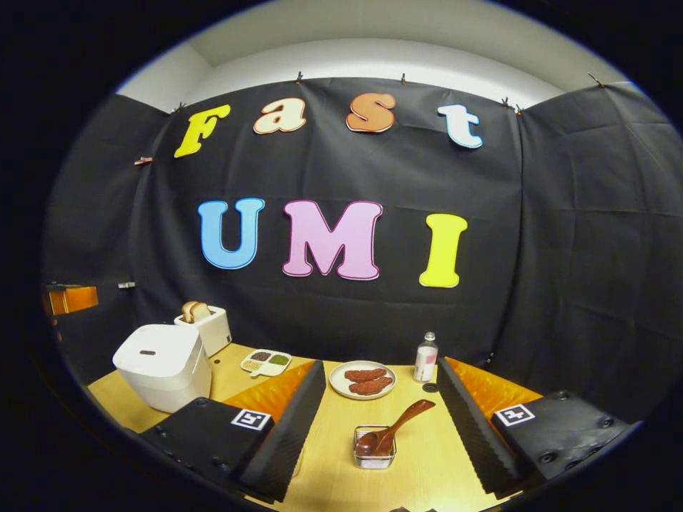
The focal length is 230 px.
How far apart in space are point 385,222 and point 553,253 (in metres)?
0.70

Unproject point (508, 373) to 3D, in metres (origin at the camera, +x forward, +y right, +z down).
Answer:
(0.658, 0.688, 0.581)

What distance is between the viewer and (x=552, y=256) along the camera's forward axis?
605 mm

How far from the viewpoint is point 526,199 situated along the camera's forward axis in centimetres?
77.3

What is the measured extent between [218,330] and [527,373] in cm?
122.0

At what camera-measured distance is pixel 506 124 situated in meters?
0.77

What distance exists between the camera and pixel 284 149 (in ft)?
2.63

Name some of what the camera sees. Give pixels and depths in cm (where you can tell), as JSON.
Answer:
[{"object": "wooden table", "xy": [420, 463]}, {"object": "small bottle", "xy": [426, 358], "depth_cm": 56.3}, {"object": "wooden spoon", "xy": [394, 429], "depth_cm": 28.5}, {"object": "wire chopstick holder", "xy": [374, 456]}]

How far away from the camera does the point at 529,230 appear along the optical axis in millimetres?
740

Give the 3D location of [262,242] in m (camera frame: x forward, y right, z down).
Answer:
(0.836, -0.301, -0.057)

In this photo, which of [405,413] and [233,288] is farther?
[233,288]

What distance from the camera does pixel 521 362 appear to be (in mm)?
619

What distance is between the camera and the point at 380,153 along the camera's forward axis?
2.599 ft

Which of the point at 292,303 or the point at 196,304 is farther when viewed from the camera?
the point at 292,303

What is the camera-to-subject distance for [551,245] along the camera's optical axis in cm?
61.7

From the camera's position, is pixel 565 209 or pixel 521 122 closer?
pixel 565 209

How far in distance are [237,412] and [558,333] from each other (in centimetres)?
95.5

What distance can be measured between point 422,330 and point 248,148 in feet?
3.62
